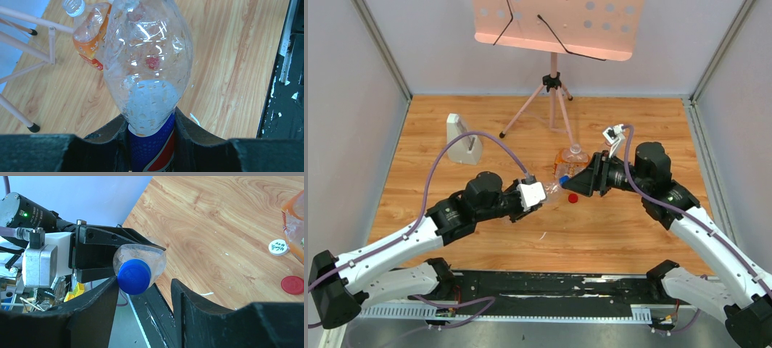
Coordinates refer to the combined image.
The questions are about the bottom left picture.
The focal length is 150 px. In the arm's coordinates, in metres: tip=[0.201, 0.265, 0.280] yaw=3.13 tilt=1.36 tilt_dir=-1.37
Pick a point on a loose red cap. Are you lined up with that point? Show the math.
Loose red cap: at (292, 285)
Where the gripper would land, going straight down: (144, 279)
Gap right in the image ≈ 0.099 m
Gap up in the image ≈ 0.023 m (measured parallel to the ground, though from here the point appears below the landing spot)
Image right, in the arm's axes = (cos(yaw), sin(yaw)) = (cos(3.13), sin(3.13)) = (-1.000, 0.012)
Image up, in the arm's axes = (-sin(yaw), cos(yaw)) = (-0.012, -1.000)
Move = gap right × image right + gap up × image up = 0.099 × (-1.000, 0.012) + 0.023 × (-0.012, -1.000) = (-0.099, -0.022) m
New position = tip + move = (0.201, 0.265) + (-0.099, -0.022) = (0.102, 0.243) m
Distance to move = √((-0.099)² + (-0.022)²) = 0.101 m
Lined up (within 0.02 m)? 0.101 ≥ 0.02, so no
